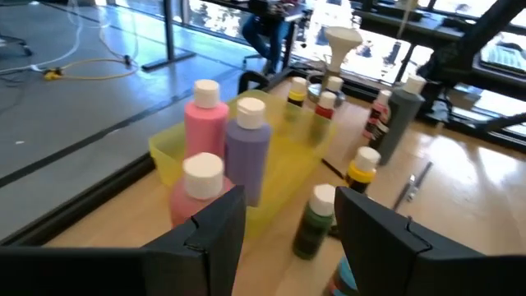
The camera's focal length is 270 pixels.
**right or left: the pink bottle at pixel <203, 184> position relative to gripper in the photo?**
Left

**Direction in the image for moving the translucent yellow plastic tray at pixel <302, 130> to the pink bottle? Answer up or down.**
Down

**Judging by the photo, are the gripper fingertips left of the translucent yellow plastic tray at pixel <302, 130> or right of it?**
Left

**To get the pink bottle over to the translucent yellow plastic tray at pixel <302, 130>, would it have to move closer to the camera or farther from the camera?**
Farther

